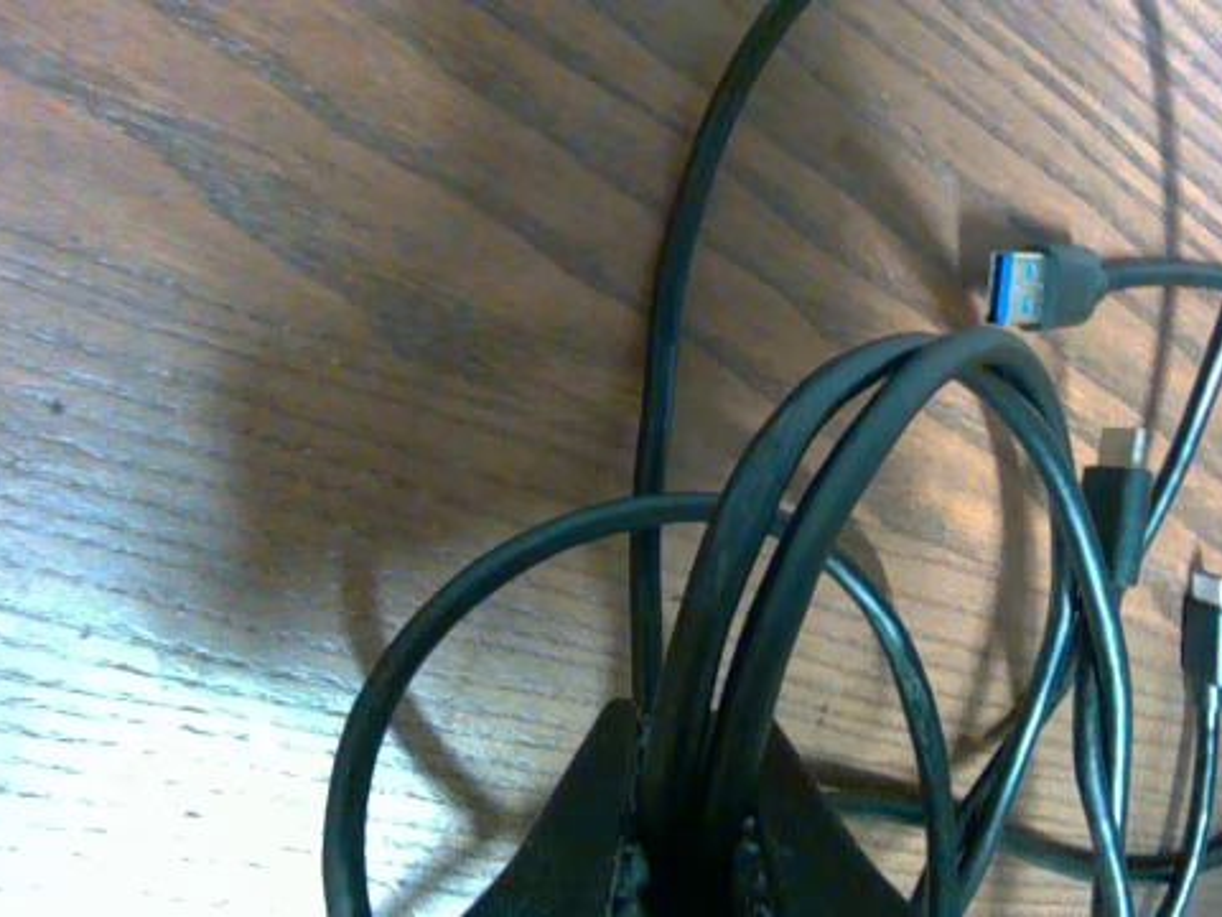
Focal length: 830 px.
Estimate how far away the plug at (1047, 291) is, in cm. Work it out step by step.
Real span ≈ 1.4 cm
Edges: (1047, 248), (1047, 327)
Span in pixels = 327 - 248 = 79 px
Depth = focal length * real span / span in pixels = 830 * 1.4 / 79 = 14.7 cm
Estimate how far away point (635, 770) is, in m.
0.077
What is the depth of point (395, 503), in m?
0.116
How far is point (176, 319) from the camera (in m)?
0.103
